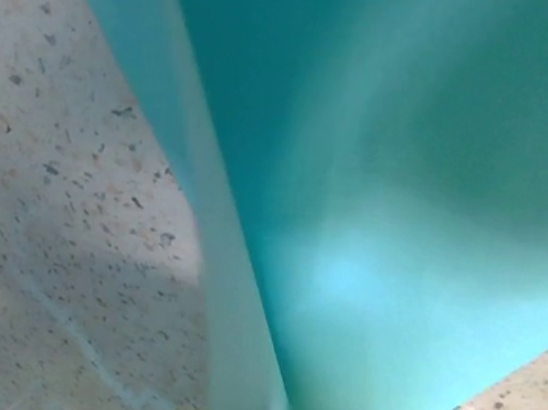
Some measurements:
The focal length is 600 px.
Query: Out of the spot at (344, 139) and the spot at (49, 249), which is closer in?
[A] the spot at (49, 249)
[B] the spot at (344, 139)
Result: B
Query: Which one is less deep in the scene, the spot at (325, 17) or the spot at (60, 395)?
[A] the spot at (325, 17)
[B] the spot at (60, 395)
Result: A
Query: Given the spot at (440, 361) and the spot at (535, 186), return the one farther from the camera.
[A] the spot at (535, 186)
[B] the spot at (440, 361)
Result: B
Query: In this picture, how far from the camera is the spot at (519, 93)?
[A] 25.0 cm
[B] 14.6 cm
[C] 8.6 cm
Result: C
